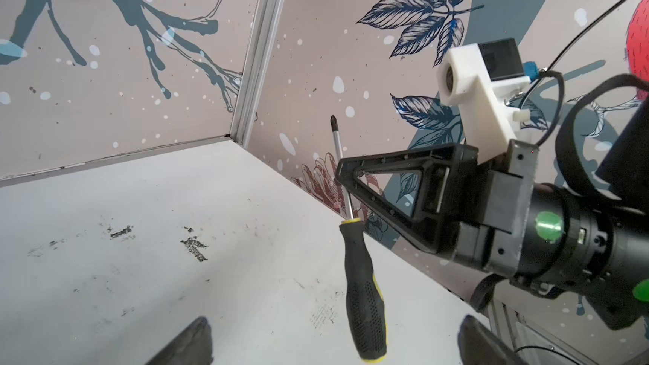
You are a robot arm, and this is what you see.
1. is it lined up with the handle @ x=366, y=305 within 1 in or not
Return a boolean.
false
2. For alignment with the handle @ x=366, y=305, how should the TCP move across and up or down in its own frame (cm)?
2.2 to the right and 4.7 down
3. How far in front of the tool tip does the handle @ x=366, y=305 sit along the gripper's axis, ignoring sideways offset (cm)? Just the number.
4.7
